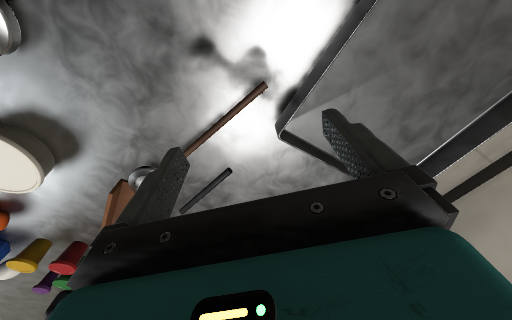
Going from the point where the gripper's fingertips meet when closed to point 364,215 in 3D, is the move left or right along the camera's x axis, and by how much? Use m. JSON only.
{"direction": "right", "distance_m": 0.034}

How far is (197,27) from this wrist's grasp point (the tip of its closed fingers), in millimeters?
242

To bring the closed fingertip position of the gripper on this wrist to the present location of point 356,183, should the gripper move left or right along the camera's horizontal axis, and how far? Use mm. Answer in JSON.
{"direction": "right", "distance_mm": 37}

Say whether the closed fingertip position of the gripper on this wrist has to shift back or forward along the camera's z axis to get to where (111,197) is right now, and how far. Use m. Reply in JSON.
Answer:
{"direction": "forward", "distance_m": 0.256}

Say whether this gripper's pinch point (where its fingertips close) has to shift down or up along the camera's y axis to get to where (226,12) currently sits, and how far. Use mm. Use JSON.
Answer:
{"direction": "up", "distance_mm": 198}

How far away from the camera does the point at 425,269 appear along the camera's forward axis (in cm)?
3.9

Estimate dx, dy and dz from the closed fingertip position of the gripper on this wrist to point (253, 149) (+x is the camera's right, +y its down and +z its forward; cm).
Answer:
(-0.1, -0.7, 26.3)

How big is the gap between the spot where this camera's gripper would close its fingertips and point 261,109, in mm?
227

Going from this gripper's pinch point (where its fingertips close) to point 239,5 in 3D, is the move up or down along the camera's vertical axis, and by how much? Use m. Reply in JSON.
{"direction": "up", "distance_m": 0.205}

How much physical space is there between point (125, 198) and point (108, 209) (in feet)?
0.146

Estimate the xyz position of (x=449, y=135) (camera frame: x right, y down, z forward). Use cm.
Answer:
(41.5, -5.2, 41.2)

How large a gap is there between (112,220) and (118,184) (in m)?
0.156

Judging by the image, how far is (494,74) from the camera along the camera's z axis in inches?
13.51

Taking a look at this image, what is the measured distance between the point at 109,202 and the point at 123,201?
0.060 metres

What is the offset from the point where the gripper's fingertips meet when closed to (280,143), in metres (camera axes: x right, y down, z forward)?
(0.056, -0.019, 0.257)

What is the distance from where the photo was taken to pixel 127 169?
429mm

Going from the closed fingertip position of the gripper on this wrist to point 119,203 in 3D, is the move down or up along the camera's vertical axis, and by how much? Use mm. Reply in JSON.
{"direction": "down", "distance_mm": 124}

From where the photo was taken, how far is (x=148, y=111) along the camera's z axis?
35.6 cm

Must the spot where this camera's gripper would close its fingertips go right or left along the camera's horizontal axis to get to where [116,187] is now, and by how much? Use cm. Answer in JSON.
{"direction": "left", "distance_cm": 30.0}

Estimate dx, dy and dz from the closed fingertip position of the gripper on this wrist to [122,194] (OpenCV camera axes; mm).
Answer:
(-315, 98, 309)
